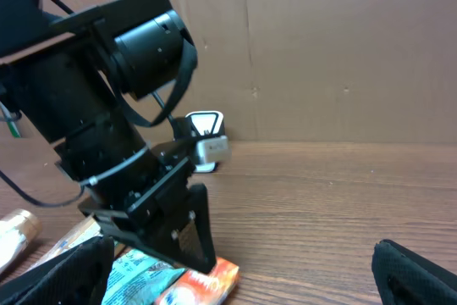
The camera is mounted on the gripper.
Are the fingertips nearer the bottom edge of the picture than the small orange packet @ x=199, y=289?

no

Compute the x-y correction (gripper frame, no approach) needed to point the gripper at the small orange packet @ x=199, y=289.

left by 4.3 centimeters, down by 16.1 centimeters

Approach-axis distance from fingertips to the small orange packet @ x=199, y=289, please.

11.4 centimeters

